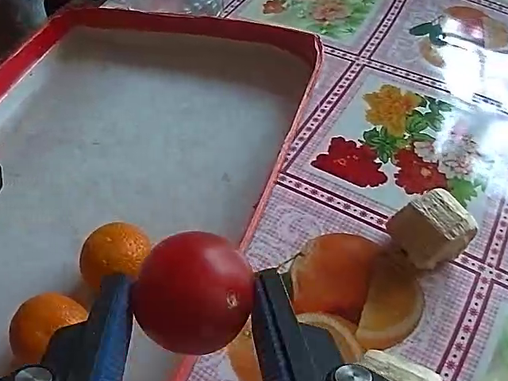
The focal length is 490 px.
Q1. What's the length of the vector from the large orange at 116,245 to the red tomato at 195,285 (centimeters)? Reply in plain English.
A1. Straight-line distance, the large orange at 116,245 to the red tomato at 195,285: 10.1 centimeters.

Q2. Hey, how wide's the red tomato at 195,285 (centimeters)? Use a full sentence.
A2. The width across the red tomato at 195,285 works out to 2.8 centimeters.

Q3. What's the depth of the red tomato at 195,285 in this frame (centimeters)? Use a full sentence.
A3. The z-distance from the camera to the red tomato at 195,285 is 10.9 centimeters.

